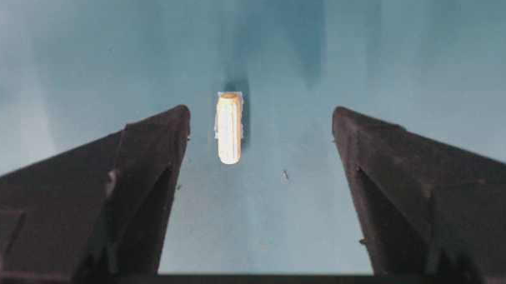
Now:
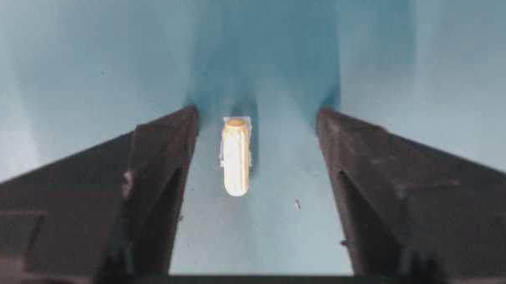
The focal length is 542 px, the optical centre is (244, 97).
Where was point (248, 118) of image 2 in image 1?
[240, 93]
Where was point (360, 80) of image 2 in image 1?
[342, 59]
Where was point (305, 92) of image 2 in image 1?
[293, 70]
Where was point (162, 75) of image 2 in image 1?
[164, 51]
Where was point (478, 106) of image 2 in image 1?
[450, 85]
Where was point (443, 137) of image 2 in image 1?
[418, 113]
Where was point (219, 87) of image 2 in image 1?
[215, 63]
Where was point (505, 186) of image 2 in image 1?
on the gripper
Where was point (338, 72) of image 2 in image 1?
[322, 51]
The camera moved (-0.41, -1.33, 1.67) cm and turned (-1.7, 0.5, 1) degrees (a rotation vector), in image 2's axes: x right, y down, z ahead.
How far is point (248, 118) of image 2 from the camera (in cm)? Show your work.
Match in image 1: (240, 93)
Lens distortion: small
With the camera's turn undone = (240, 93) rotated by (1.7, -0.5, -1) degrees = (235, 77)
Parallax in y = 77 - 118 = -41 px
Pixels from centre = 77 - 97 = -20 px
Depth = (focal length * move down - pixels from centre * move ahead) / parallax = (542 * (-1.33) - (-20) * 1.67) / (-41) = (-720.86 - (-33.4)) / (-41) = -687.46 / (-41) = 16.8 cm
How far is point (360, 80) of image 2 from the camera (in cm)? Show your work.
Match in image 1: (342, 59)
Lens distortion: small
With the camera's turn undone = (342, 59) rotated by (1.7, -0.5, -1) degrees = (337, 41)
Parallax in y = 41 - 80 = -39 px
Pixels from centre = 41 - 97 = -56 px
Depth = (focal length * move down - pixels from centre * move ahead) / parallax = (542 * (-1.33) - (-56) * 1.67) / (-39) = (-720.86 - (-93.52)) / (-39) = -627.34 / (-39) = 16.1 cm
